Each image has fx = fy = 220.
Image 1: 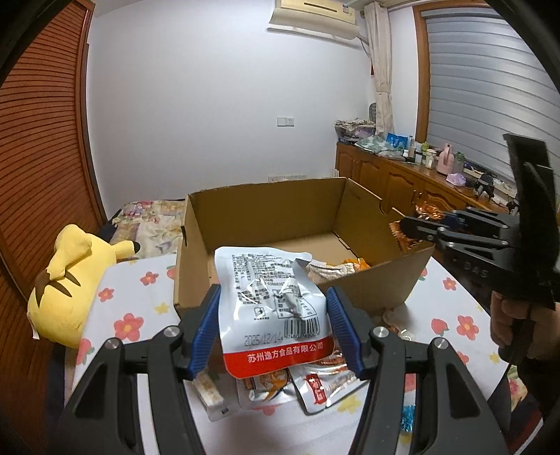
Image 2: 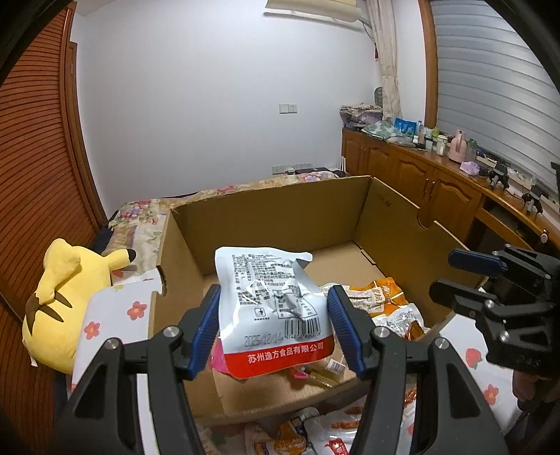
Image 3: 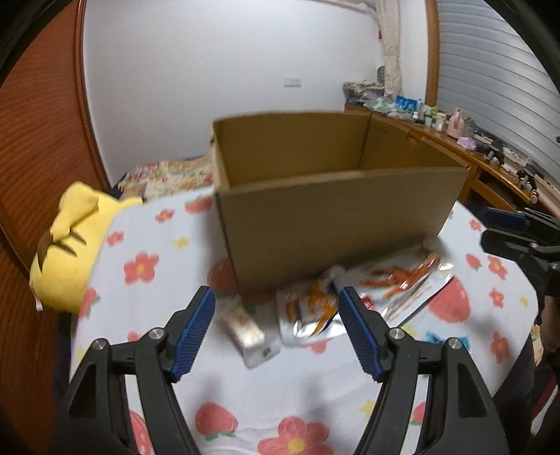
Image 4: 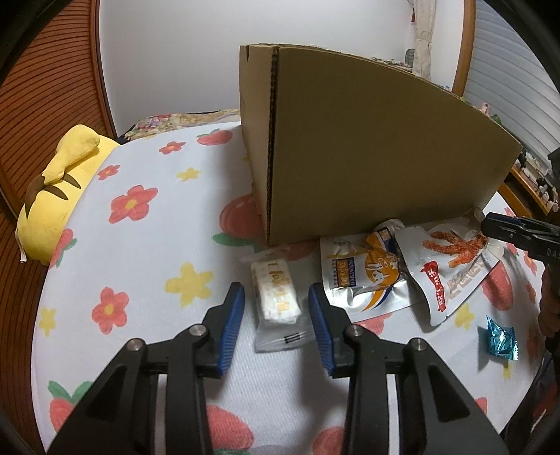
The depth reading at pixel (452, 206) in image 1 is 101 cm.
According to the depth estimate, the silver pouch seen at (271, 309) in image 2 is 10 cm from the camera.
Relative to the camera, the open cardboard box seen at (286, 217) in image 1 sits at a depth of 41 cm.
